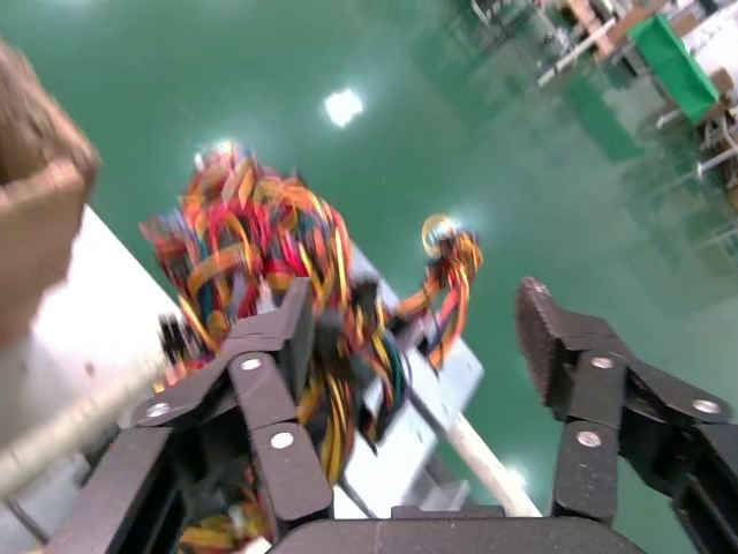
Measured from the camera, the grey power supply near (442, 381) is 0.39 meters away.
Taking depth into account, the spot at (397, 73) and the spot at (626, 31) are 2.81 meters apart.
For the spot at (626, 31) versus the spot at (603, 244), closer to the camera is the spot at (603, 244).
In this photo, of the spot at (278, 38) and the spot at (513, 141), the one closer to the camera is the spot at (278, 38).
